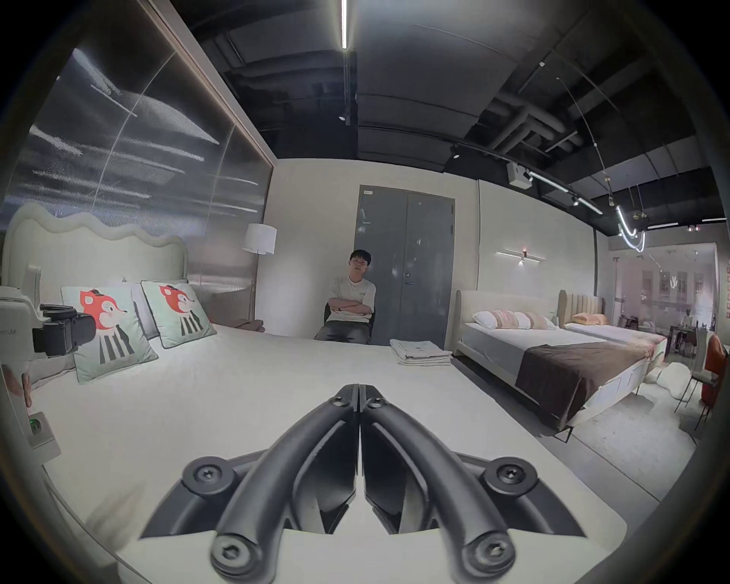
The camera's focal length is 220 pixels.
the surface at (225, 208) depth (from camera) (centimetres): 189
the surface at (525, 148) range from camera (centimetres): 267
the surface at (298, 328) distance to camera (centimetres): 284
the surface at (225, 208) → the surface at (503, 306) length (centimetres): 380
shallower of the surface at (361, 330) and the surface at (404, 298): surface at (361, 330)
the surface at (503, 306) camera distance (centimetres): 276
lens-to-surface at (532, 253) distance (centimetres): 298
